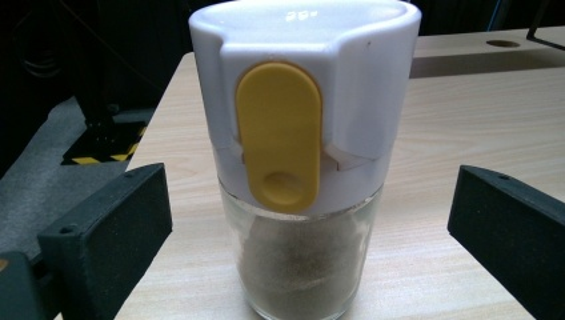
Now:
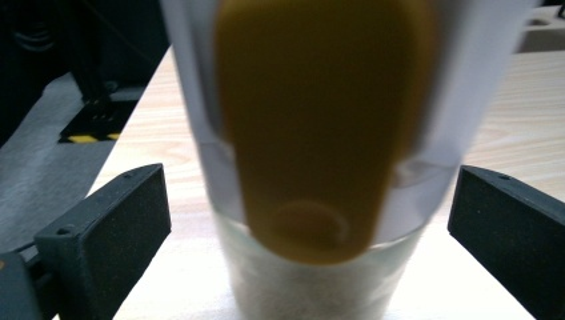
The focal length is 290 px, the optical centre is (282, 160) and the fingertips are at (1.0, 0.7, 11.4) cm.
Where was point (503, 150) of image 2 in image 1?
[472, 157]
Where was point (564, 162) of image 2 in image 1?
[527, 166]
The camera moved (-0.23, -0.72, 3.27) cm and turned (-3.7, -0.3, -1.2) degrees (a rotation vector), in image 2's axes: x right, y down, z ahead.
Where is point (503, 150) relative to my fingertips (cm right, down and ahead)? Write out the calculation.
Match in image 1: (472, 157)
Lens distortion: small
With the camera's turn undone = (472, 157) rotated by (3.7, 0.3, 1.2) degrees = (475, 142)
Disparity in x = 475 − 503 = -28 px
Pixels from centre = 475 − 282 = 193 px
Depth = (focal length × move right − pixels from centre × move ahead) / disparity = (290 × (-0.23) − 193 × 3.27) / (-28) = (-66.7 − 631.11) / (-28) = -697.81 / (-28) = 24.9 cm
Right of the camera = (x − centre x) × depth / focal length = (503 − 282) × 24.9 / 290 = 19.0 cm
Down from the camera = (y − centre y) × depth / focal length = (150 − 160) × 24.9 / 290 = -0.9 cm
Offset = (right, down, depth) − fingertips = (19.0, -0.9, 24.9) − (1.0, 0.7, 11.4) = (18.0, -1.6, 13.5) cm
Between the fingers? no
